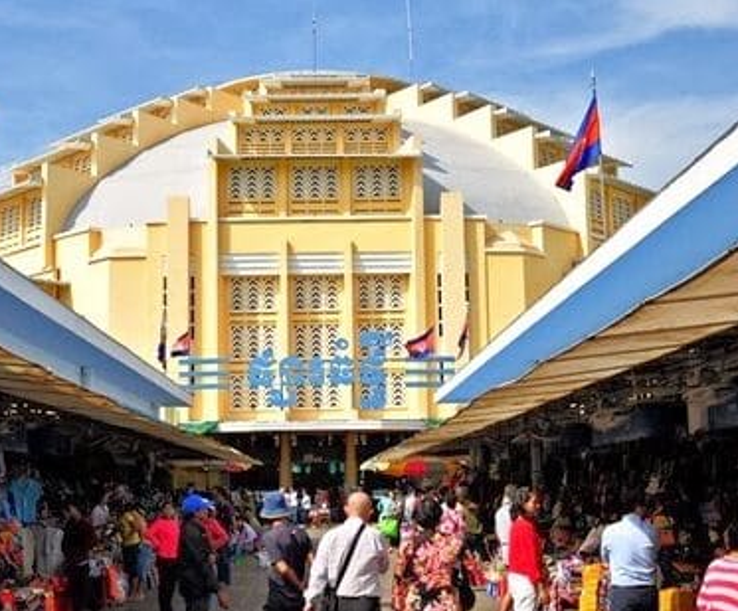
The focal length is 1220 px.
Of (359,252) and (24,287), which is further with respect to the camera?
(359,252)

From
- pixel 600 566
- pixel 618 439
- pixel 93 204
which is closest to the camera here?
pixel 600 566

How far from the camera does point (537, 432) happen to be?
15.5 metres

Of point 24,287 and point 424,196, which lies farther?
point 424,196

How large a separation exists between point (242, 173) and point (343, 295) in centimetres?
541

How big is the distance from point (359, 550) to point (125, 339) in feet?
109

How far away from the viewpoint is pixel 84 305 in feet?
135

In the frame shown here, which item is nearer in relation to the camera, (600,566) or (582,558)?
(600,566)

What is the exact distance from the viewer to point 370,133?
137 ft

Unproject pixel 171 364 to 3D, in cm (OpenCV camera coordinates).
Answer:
(-628, 188, 3858)

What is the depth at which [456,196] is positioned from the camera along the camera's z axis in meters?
40.4

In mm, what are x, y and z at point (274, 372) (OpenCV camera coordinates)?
(-3019, 2136, 38728)

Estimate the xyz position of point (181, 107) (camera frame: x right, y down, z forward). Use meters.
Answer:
(-8.20, -8.62, 53.48)

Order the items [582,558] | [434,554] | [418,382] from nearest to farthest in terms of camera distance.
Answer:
[434,554] → [582,558] → [418,382]

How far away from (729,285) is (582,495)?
9.90 meters

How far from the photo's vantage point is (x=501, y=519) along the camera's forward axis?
12546 millimetres

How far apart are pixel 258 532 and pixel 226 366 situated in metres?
13.4

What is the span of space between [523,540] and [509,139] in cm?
4292

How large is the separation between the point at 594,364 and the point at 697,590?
1575mm

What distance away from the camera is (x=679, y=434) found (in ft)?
37.8

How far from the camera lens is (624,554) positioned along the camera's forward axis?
25.4ft

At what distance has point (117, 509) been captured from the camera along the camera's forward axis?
16716 millimetres

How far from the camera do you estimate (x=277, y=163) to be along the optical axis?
133 ft
